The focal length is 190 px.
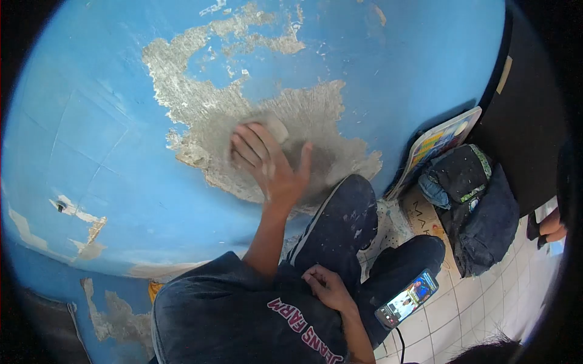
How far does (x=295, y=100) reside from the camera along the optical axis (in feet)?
0.786

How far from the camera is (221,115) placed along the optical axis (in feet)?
0.732

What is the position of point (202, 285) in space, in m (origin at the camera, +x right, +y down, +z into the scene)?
(-0.118, 0.145, 0.215)

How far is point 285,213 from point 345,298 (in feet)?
0.767

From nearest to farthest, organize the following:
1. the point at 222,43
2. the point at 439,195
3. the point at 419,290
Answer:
the point at 222,43 → the point at 419,290 → the point at 439,195

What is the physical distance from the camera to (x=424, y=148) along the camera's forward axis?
42.4 centimetres

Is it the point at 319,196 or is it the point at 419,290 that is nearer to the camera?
the point at 419,290

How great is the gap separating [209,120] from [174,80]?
3.07 inches

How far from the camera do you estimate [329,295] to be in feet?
1.132

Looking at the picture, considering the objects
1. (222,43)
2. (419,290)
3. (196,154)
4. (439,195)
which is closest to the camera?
(222,43)

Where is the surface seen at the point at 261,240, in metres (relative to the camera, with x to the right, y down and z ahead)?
(-0.052, 0.117, 0.369)

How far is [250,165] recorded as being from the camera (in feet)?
1.049

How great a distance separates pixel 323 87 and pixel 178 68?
0.188 meters

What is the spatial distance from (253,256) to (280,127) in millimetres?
274

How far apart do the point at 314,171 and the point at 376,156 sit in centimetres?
19.5

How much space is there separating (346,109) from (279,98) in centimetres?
12.2

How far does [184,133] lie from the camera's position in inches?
8.77

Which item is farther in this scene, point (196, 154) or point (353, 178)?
point (353, 178)

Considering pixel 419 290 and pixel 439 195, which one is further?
pixel 439 195

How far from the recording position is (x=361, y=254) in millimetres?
816

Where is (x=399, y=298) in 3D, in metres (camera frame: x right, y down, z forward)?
(0.255, 0.262, 0.303)

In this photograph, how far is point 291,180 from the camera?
317 millimetres

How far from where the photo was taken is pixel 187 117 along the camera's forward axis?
20.3 centimetres
